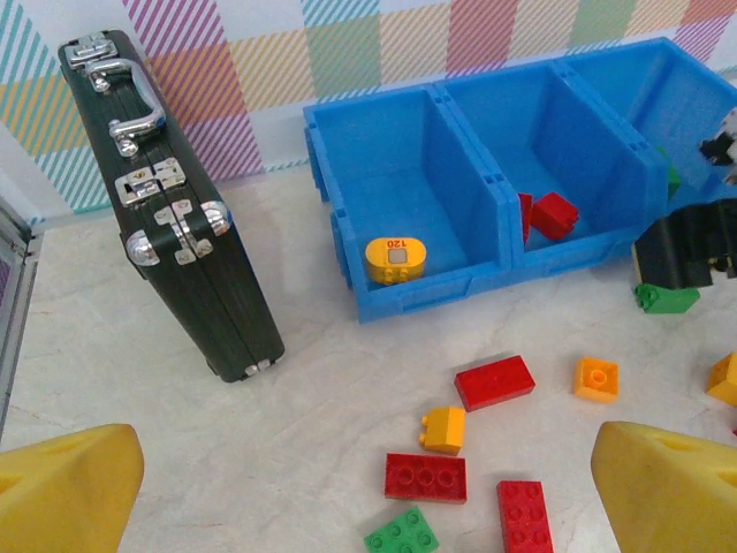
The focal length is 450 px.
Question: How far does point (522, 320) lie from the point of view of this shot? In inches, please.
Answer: roughly 18.1 in

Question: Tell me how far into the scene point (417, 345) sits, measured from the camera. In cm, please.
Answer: roughly 45.0 cm

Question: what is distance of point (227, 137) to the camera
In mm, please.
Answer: roughly 581 mm

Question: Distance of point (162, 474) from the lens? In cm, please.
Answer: roughly 38.9 cm

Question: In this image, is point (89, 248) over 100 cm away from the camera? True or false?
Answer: false

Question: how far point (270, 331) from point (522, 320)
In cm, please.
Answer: roughly 25.2 cm

